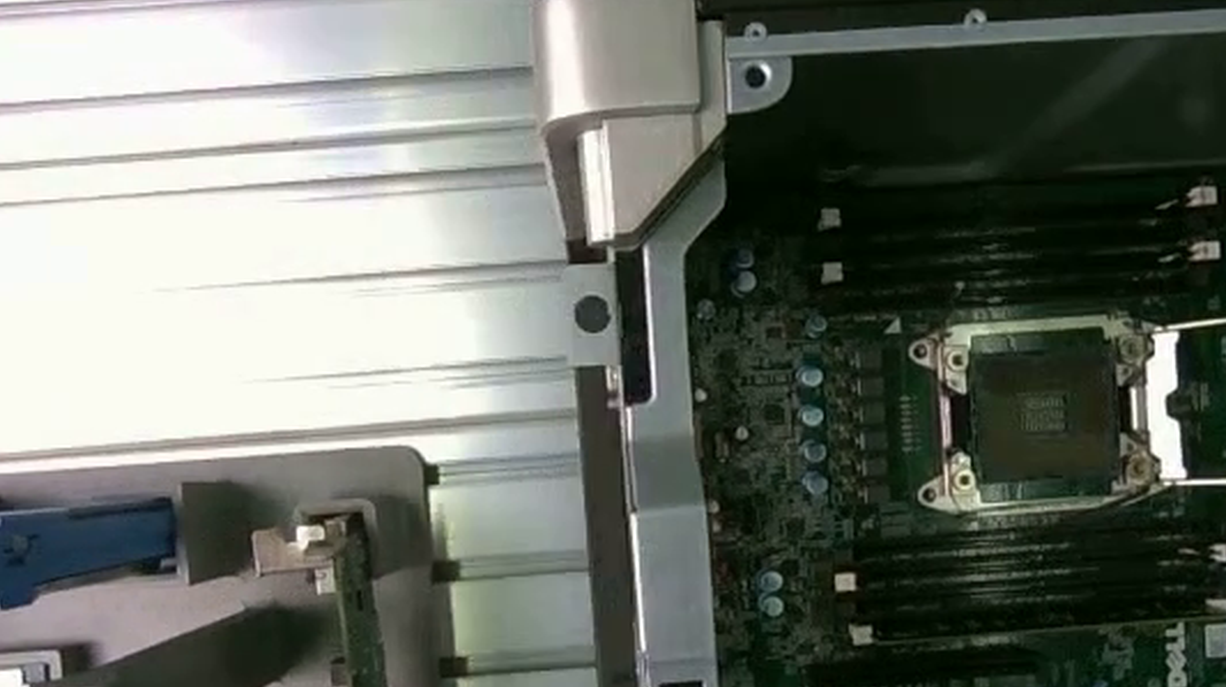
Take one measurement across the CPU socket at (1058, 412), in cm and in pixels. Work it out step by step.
Actual span ≈ 8.1 cm
Endpoints: (938, 420), (1143, 408)
Span in the image = √((1143 - 938)² + (420 - 408)²) = 205 px
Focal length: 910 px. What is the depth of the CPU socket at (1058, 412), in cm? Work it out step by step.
Depth = focal length × actual span / span in the image = 910 × 8.1 / 205 = 36.0 cm
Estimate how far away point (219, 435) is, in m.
0.370
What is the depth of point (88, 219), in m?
0.368
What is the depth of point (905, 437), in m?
0.355
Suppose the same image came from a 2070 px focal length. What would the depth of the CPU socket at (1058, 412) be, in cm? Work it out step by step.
Depth = focal length × actual span / span in the image = 2070 × 8.1 / 205 = 81.8 cm
